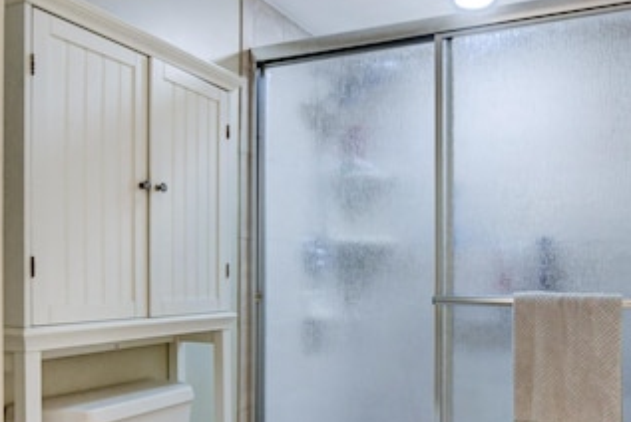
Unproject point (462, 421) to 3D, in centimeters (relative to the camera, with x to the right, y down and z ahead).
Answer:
(49, 69, 200)

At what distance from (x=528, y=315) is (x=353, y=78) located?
1.05m

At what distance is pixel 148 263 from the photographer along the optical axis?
1.71 metres

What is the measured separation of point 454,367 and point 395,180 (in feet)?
2.19

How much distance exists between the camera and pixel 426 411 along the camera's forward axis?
81.2 inches

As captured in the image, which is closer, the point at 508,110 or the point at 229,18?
the point at 508,110

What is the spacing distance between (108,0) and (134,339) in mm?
996

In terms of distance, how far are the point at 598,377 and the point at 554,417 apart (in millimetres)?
176

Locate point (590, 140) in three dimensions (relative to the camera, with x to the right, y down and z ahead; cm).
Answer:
(83, -21, 187)

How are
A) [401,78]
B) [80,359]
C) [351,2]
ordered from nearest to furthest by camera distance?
[80,359] → [401,78] → [351,2]

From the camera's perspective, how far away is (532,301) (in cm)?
184

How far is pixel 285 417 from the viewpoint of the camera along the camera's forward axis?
234cm

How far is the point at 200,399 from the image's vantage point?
218cm

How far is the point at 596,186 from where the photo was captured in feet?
6.06

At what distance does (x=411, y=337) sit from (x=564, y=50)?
1.04 metres

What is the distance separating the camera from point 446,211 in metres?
2.06

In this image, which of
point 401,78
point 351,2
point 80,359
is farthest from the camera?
point 351,2

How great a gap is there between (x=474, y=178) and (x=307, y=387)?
980mm

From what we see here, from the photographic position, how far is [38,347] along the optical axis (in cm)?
139

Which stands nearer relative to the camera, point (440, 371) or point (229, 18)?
point (440, 371)

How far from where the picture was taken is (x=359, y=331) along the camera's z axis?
87.8 inches

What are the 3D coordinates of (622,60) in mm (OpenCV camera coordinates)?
(916, -446, 1855)
